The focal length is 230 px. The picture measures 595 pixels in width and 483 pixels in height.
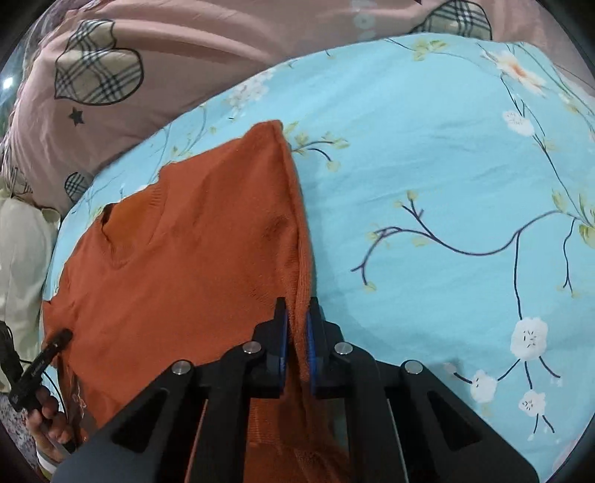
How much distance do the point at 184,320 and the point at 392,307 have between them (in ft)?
0.468

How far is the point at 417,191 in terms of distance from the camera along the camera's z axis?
124mm

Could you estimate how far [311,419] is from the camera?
0.090 metres

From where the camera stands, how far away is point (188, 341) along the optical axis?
5.61 inches

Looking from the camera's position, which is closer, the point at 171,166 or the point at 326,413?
the point at 326,413

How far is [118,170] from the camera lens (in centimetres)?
30.0

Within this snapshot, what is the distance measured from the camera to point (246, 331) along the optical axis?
12.9 cm

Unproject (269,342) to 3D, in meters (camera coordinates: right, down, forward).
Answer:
(-0.010, 0.037, 0.082)

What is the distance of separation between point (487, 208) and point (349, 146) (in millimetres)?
105

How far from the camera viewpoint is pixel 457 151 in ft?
0.390

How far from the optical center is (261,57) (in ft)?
0.738

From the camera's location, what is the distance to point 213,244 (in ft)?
0.514

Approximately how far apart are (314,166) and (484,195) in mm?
120

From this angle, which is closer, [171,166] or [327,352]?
[327,352]

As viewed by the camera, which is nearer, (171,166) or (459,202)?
(459,202)

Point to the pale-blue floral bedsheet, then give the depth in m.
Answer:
[446,186], 0.117 m

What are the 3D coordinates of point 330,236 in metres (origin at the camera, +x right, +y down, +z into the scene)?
(0.021, -0.005, 0.137)

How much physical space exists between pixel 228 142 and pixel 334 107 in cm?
10.0
